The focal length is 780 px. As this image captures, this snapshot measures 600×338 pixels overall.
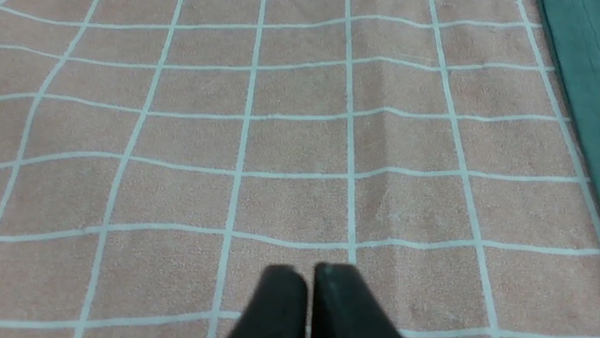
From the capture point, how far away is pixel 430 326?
0.893 feet

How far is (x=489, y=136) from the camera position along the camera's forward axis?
13.58 inches

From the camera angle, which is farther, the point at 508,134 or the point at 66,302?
the point at 508,134

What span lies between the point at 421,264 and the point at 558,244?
5.3 cm

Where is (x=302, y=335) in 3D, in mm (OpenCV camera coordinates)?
(0, 20, 95)

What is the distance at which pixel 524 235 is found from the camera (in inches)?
11.91

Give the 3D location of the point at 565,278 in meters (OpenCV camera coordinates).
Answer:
(0.096, 0.039, 0.287)

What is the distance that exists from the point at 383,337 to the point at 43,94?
1.027 ft

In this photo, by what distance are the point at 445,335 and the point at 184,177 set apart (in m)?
0.126

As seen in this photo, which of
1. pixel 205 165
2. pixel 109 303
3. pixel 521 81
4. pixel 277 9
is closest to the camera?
pixel 109 303

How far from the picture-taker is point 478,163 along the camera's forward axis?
333mm

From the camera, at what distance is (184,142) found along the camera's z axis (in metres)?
0.345

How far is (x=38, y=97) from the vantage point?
369 mm

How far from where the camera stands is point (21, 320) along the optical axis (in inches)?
10.85

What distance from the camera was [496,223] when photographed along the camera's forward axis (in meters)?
0.307

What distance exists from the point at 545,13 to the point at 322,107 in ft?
0.476

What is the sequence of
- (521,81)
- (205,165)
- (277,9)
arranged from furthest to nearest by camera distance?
(277,9)
(521,81)
(205,165)

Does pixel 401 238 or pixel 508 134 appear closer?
pixel 401 238

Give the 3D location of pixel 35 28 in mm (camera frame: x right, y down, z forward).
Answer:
(-141, -76, 415)

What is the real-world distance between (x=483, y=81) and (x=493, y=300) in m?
0.132

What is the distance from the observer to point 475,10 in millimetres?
424

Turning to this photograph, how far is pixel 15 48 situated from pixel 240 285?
0.196 meters
